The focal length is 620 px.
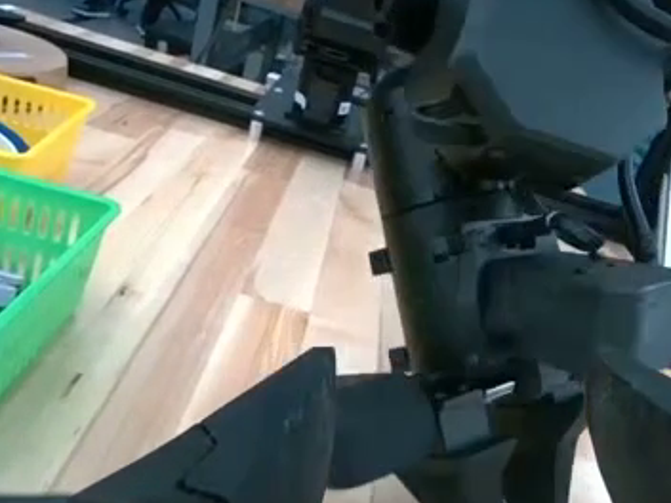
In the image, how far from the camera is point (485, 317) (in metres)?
0.217

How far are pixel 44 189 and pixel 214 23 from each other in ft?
5.689

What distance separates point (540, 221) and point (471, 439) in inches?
3.42

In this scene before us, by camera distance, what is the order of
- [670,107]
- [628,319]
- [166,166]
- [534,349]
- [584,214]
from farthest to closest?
[584,214] → [670,107] → [166,166] → [534,349] → [628,319]

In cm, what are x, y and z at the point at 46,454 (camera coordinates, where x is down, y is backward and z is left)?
(7.8, -24.8, 11.0)

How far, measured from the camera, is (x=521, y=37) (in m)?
0.157

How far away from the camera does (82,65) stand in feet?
2.076

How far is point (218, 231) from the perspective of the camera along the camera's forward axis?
44.1 cm

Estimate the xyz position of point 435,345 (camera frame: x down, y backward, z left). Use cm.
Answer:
(3.4, -22.3, -3.7)

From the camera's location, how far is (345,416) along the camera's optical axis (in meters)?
0.176

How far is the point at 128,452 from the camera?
25.8cm

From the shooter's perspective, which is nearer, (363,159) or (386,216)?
(386,216)

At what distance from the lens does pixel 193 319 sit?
34.5 cm

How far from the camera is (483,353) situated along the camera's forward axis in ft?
0.703

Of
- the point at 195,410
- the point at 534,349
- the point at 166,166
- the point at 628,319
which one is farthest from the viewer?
the point at 166,166

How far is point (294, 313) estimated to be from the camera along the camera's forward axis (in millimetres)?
376

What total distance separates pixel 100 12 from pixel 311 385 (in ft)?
13.623

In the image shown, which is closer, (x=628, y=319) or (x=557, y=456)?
(x=628, y=319)

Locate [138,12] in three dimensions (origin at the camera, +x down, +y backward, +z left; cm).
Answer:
(-140.5, -380.3, 114.4)

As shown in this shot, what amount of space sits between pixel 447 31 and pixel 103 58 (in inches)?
21.68

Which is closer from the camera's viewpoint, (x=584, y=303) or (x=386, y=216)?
(x=584, y=303)

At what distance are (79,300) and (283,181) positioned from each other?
0.256 m

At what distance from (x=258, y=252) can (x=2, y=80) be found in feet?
0.633
